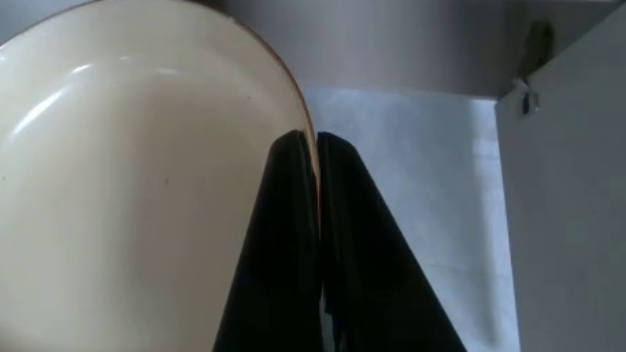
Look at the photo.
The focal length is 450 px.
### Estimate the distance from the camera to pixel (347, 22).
As far as I can tell, pixel (347, 22) is 65.7 centimetres from the camera.

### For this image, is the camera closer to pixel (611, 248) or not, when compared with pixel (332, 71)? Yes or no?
yes

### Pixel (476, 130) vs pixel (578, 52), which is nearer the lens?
Of pixel (476, 130) and pixel (578, 52), the lower depth value goes to pixel (578, 52).

